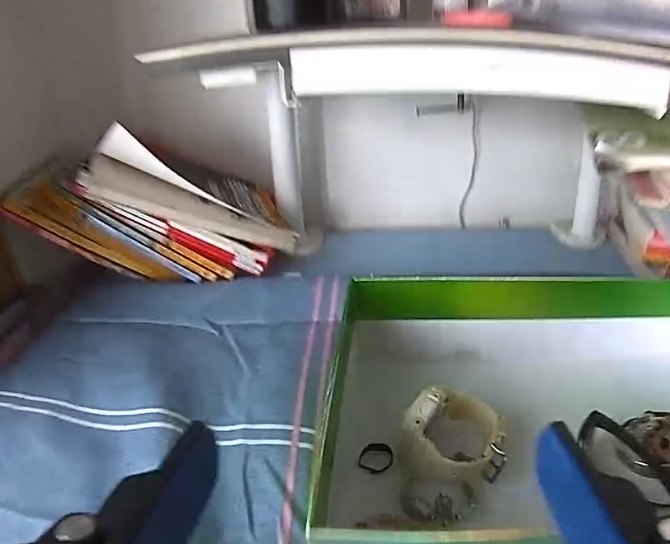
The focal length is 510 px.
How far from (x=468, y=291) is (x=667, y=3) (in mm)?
380

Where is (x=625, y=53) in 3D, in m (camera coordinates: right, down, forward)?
(0.183, -0.144, 0.266)

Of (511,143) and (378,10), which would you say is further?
(511,143)

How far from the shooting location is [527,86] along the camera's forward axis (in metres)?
0.28

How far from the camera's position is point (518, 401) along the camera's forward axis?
1.081ft

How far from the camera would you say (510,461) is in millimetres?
284

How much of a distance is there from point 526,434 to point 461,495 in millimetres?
69

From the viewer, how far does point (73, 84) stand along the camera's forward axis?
0.56m

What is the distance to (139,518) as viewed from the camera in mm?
69

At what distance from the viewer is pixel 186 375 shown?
0.39 meters

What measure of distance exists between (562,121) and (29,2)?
683 millimetres

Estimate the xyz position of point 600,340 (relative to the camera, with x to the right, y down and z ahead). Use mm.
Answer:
(204, 51, 350)

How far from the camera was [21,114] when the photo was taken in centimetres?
50.1

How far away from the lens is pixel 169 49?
0.30 m

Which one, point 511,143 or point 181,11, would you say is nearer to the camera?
point 181,11

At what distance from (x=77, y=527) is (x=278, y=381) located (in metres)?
0.31

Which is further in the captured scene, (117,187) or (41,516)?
(117,187)

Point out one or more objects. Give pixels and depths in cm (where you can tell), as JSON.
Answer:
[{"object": "cream bangle", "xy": [450, 443]}, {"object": "small black ring", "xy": [375, 457]}, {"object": "blue striped cloth", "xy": [177, 348], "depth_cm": 42.0}]
